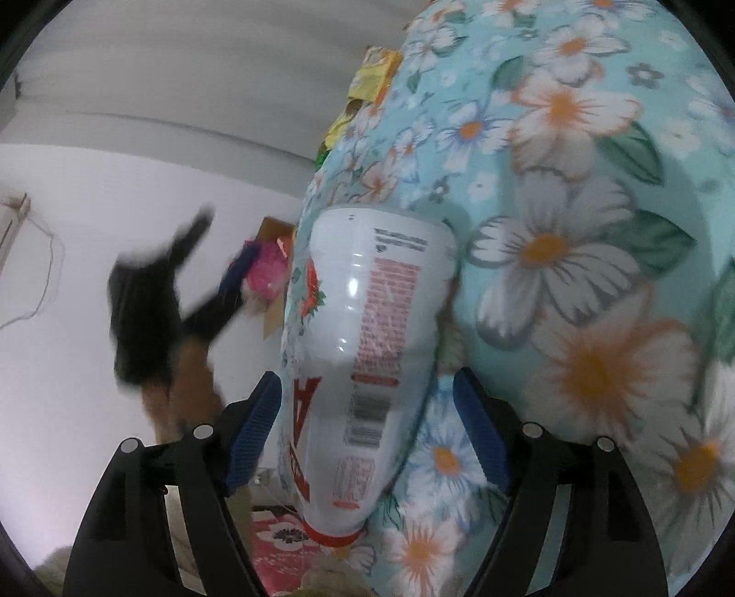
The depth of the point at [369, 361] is 0.11 metres.
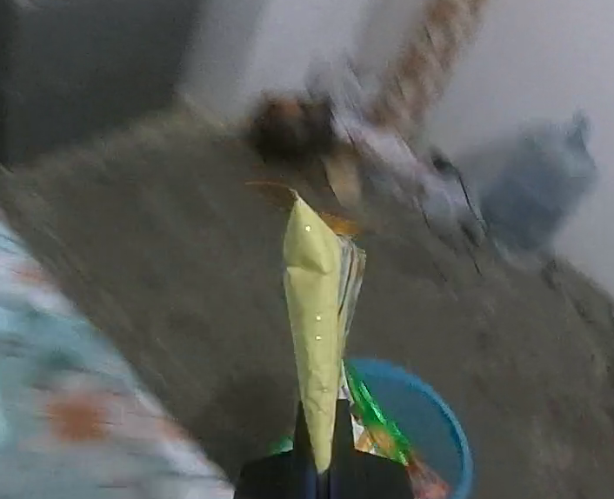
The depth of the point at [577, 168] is 1.42 metres.
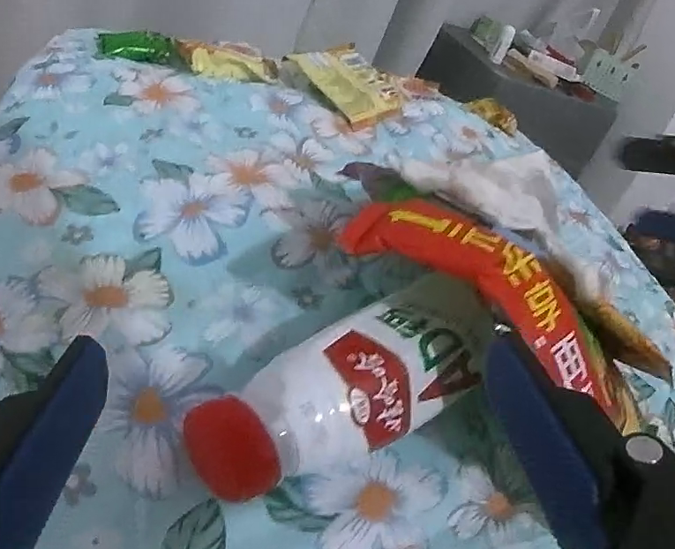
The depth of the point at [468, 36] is 1.39 metres.
